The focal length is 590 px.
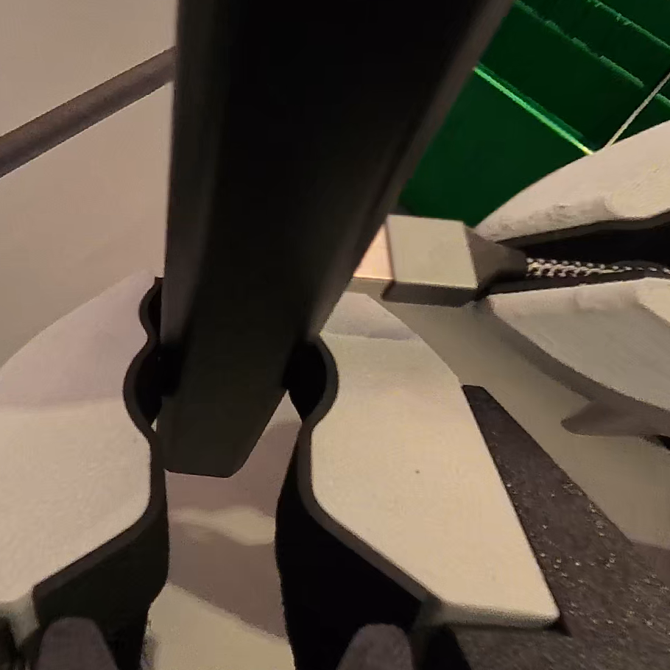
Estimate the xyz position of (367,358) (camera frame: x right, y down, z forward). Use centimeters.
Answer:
(0.4, 0.4, 10.1)

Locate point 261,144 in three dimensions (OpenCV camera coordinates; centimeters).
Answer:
(-0.7, -1.7, 5.2)

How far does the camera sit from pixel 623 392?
10.0 centimetres

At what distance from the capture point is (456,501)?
0.260 feet

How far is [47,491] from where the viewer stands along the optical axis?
7.0 cm

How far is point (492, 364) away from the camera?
1.152ft

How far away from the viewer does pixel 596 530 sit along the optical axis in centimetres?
7.9

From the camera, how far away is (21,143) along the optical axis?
30.8 cm

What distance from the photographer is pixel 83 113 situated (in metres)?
0.334

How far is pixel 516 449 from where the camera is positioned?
8.8 centimetres

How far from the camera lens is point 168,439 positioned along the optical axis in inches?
4.60
